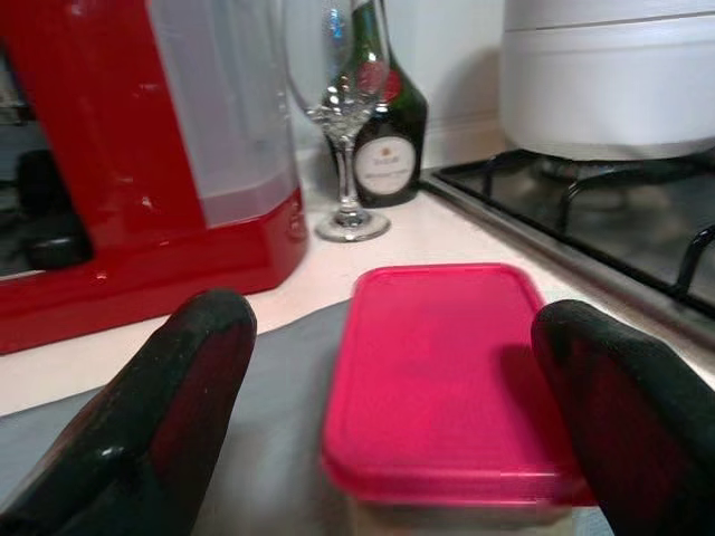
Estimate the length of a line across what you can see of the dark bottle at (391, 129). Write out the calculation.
Actual span: about 12.6 cm
Opposite edges: (382, 205), (399, 64)
Apparent span = sqrt((399 - 382)^2 + (205 - 64)^2) = 142 px
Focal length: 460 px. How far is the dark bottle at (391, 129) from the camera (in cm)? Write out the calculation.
Distance from the camera = focal length * actual span / apparent span = 460 * 12.6 / 142 = 40.8 cm
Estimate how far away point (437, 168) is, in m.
0.494
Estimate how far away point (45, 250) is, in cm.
27.1
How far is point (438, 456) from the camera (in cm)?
9.6
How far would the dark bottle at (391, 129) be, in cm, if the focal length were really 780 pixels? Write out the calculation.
Distance from the camera = focal length * actual span / apparent span = 780 * 12.6 / 142 = 69.2 cm
